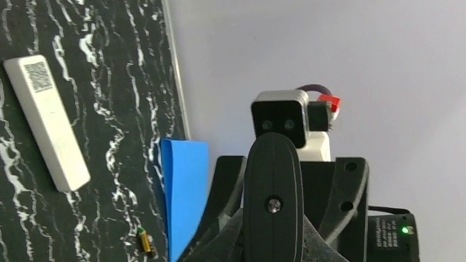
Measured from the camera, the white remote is 14.3 inches away.
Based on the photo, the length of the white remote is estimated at 5.8 inches.
